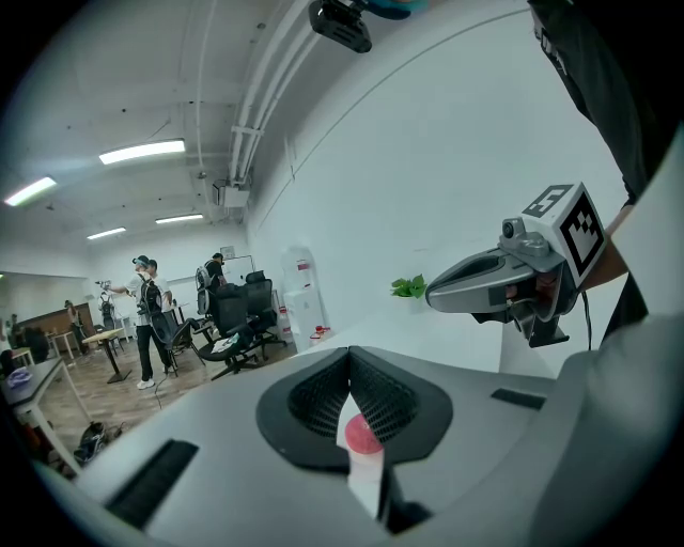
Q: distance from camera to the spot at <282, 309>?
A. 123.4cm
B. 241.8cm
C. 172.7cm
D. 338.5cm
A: B
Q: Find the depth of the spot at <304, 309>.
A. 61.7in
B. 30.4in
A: A
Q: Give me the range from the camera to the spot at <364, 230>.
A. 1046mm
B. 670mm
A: A
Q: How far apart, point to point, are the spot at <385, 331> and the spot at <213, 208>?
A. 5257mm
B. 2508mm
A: A
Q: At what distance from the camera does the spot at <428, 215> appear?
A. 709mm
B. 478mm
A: A
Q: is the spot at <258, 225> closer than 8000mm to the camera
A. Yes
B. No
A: A
